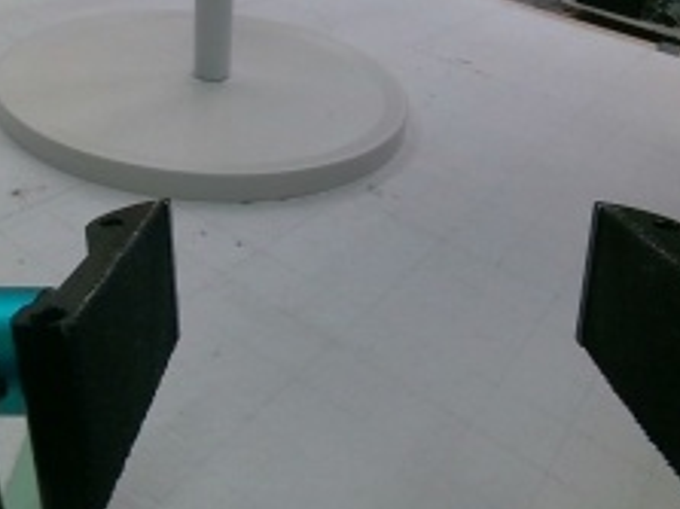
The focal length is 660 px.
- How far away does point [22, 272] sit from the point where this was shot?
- 8.5 inches
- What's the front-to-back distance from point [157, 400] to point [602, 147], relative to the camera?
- 7.3 inches
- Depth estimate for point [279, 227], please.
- 10.2 inches
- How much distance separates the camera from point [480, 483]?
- 7.1 inches
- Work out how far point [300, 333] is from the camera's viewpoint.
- 8.4 inches
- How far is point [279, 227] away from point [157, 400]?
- 3.8 inches
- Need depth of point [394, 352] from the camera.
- 8.4 inches
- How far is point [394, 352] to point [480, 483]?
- 1.9 inches
